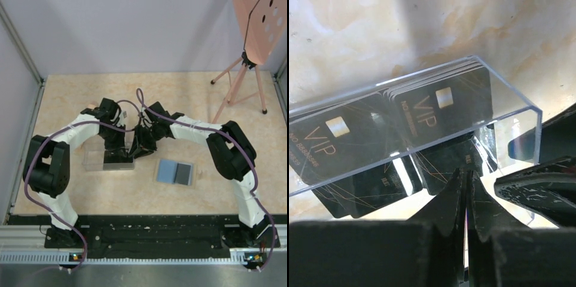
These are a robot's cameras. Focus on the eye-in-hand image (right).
[request] How far is the credit cards @ (444, 110) from where the fingertips are?
[reply] roughly 0.040 meters
